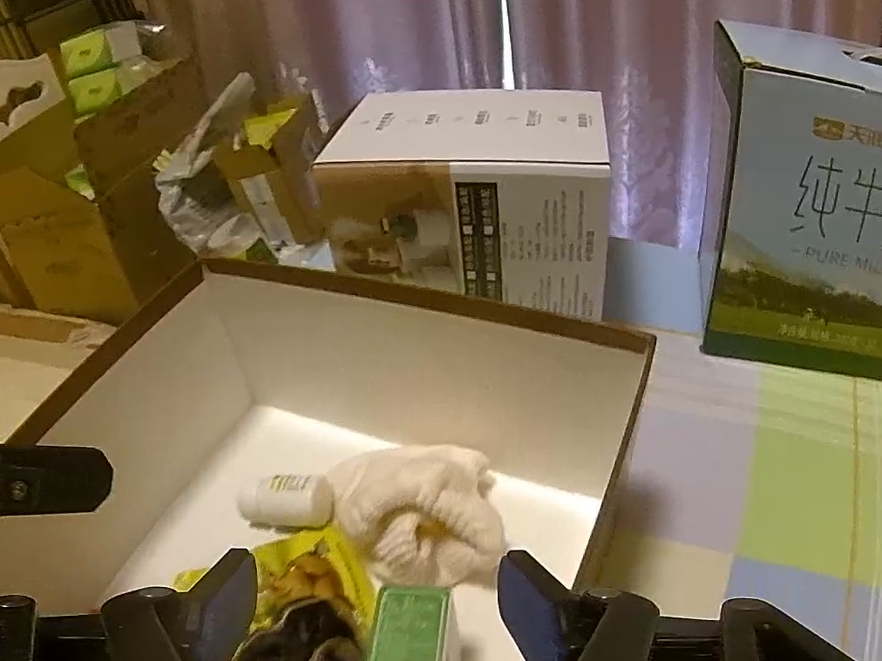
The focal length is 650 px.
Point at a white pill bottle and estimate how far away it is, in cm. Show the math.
Location: (288, 500)
Endpoints: (285, 474), (285, 530)
Size in the image = 530 - 474 = 56 px
Physical size ≈ 2.8 cm
Depth = focal length * physical size / size in the image = 650 * 2.8 / 56 = 32.5 cm
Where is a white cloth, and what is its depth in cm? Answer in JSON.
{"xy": [423, 515], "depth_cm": 27.5}
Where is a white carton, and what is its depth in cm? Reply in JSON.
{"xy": [483, 197], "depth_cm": 34.3}
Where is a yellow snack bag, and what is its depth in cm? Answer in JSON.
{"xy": [306, 571], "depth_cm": 29.0}
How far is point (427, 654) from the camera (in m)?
0.22
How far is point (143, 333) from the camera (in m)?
0.31
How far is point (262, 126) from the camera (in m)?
0.90
